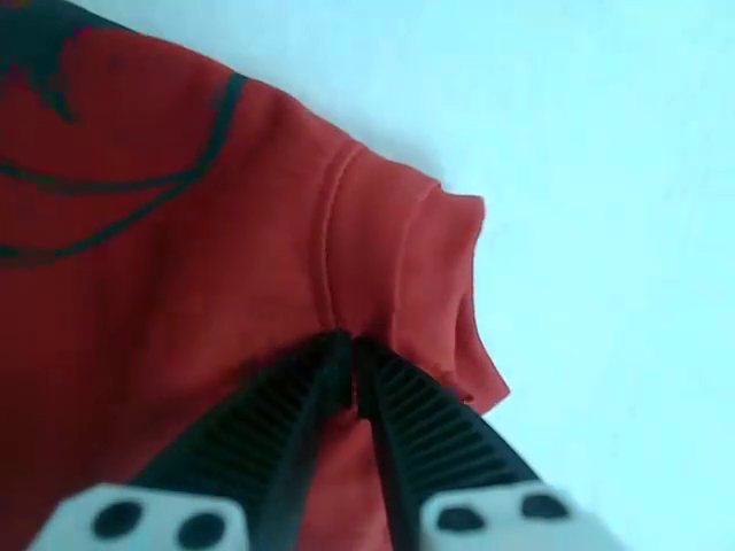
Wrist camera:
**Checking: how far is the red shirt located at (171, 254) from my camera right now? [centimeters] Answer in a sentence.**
Its depth is about 12.4 cm.

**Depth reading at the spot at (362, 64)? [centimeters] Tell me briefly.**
Around 13.4 cm.

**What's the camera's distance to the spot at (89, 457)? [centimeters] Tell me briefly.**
Maybe 12.9 cm.

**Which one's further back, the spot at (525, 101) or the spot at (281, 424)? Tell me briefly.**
the spot at (525, 101)

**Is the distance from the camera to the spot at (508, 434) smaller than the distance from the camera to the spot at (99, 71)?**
no

